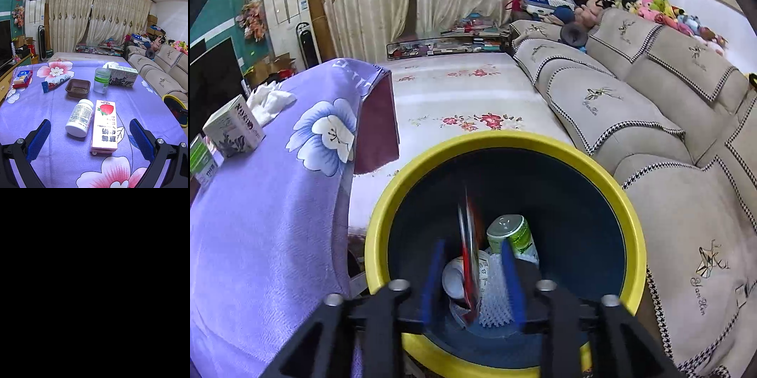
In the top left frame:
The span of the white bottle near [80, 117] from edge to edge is four centimetres.
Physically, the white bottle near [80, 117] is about nine centimetres in length.
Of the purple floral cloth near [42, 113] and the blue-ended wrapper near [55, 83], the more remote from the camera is the blue-ended wrapper.
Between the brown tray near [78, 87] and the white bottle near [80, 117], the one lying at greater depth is the brown tray.
